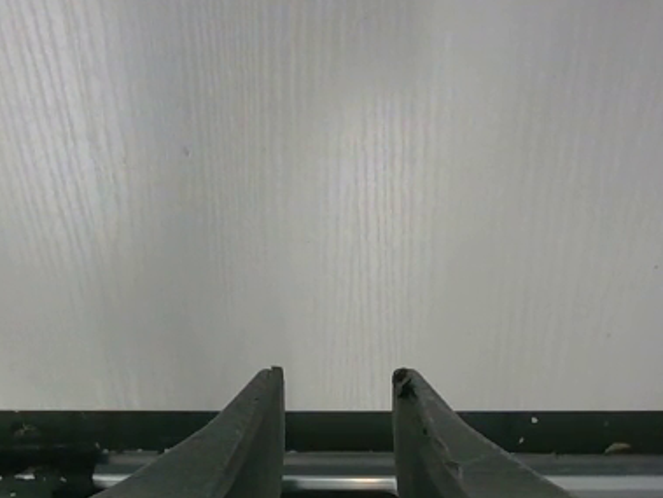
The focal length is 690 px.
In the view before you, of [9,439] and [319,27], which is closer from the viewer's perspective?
[319,27]

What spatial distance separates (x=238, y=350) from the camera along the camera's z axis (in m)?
0.334

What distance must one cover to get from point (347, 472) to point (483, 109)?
210 millimetres

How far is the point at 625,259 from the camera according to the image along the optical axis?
30.7 cm

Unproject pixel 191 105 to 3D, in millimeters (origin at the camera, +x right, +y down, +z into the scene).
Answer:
(-56, -57, 281)

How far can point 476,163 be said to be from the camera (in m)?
0.289

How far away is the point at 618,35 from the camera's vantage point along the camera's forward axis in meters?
0.265

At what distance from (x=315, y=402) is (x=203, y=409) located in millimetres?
59

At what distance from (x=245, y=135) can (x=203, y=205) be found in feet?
0.122

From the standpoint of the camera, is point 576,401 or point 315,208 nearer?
point 315,208

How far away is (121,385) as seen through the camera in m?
0.344

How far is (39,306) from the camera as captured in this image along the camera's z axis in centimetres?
32.5

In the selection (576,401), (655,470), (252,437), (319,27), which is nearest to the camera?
(252,437)

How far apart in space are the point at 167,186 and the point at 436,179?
11.5cm

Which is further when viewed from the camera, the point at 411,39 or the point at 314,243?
the point at 314,243

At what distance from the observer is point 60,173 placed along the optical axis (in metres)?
0.295

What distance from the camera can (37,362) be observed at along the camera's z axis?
0.339m

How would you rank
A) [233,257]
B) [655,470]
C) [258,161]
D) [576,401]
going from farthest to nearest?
[655,470], [576,401], [233,257], [258,161]

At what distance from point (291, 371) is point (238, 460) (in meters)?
0.249

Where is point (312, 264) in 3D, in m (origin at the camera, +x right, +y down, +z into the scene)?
(-0.009, 0.007, 0.311)

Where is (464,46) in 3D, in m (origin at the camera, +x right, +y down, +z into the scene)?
(0.051, -0.078, 0.268)

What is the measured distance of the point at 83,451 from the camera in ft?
1.261

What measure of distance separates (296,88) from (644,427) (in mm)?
266
